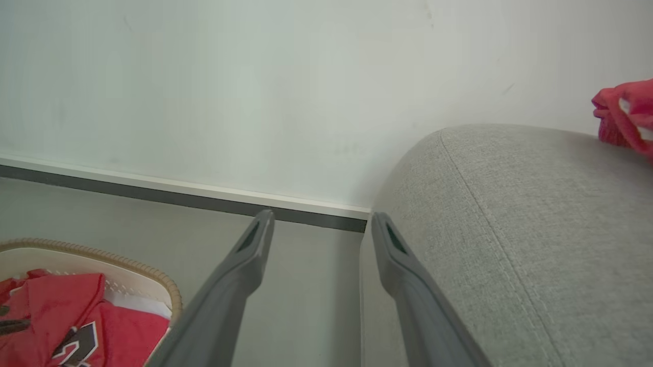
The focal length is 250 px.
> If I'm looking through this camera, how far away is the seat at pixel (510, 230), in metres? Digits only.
0.149
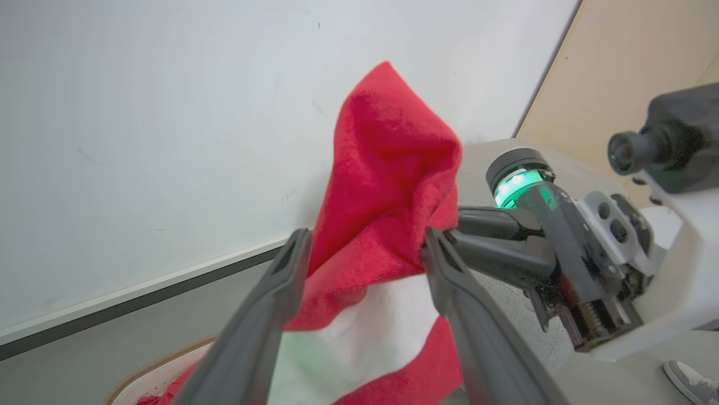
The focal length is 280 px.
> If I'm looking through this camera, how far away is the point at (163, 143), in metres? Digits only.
0.470
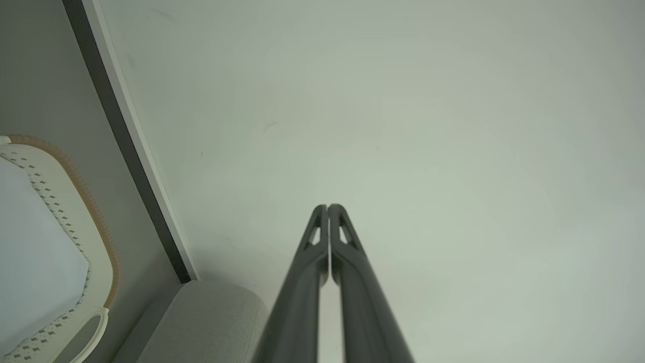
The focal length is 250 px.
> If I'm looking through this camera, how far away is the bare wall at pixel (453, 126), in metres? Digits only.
0.534
